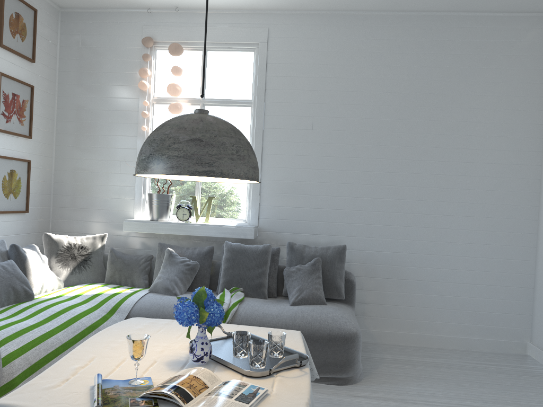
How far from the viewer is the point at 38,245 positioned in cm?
544

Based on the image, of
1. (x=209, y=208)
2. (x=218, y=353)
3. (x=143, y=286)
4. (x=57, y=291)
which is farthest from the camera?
(x=209, y=208)

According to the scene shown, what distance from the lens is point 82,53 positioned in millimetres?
5592

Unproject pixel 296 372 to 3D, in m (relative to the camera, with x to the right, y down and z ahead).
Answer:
(0.12, 0.75, 2.20)

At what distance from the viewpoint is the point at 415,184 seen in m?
5.22

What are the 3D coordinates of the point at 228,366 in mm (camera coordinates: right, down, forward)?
(-199, 723, 2193)

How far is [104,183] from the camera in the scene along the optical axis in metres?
5.59

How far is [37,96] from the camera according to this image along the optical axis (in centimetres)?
528

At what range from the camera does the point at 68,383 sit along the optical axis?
6.34 ft

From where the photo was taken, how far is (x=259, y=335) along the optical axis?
2755 millimetres

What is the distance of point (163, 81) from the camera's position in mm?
5567

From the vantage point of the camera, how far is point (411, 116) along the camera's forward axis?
17.1 feet

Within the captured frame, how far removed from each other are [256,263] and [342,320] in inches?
43.0

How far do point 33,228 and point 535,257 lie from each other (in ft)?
18.3

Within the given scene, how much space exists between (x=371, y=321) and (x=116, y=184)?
3352 millimetres

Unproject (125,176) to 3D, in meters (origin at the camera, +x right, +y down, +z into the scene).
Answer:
(-1.72, -0.42, 5.56)

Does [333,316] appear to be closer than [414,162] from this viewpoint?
Yes

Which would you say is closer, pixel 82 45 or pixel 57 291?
pixel 57 291

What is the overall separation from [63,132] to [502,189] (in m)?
5.08

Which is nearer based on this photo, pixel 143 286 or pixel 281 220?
pixel 143 286

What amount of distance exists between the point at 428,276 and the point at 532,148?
178 centimetres

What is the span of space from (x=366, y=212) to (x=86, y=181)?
3316 millimetres

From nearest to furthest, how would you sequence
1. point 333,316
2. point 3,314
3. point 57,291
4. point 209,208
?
1. point 3,314
2. point 333,316
3. point 57,291
4. point 209,208
